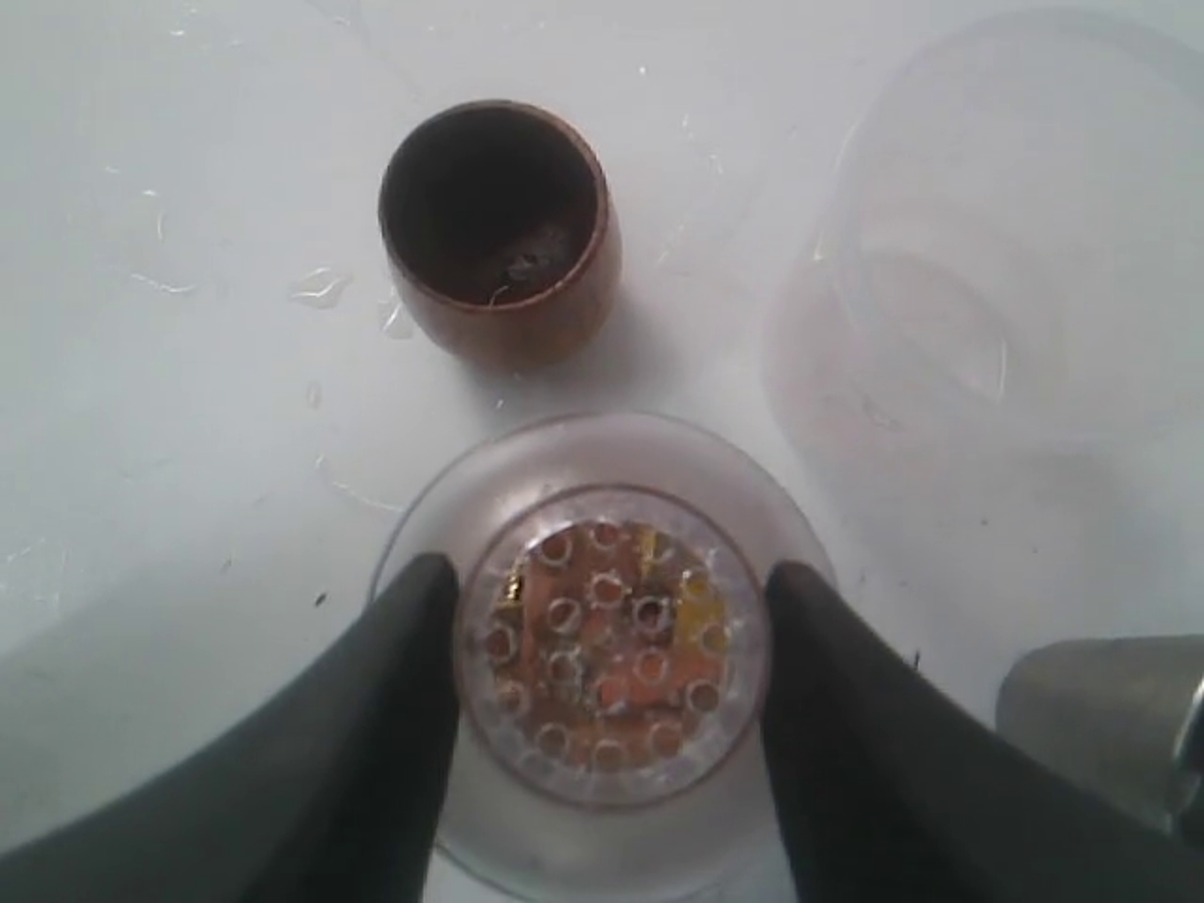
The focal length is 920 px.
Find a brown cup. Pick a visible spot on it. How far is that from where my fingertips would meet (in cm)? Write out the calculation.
Where the fingertips would meet: at (611, 671), depth ≈ 12.0 cm
Brown cup: at (461, 198), depth ≈ 25.6 cm
Ahead = object depth − fingertip depth = 25.6 − 12.0 = 13.6 cm
Right of the fingertips ≈ -3.9 cm
Down from the fingertips ≈ -9.2 cm
Total distance = √(ahead² + right² + down²) = √(13.6² + (-3.9)² + (-9.2)²) = 16.9 cm
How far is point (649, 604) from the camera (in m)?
0.10
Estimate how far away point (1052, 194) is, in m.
0.29
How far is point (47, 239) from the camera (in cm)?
31.7
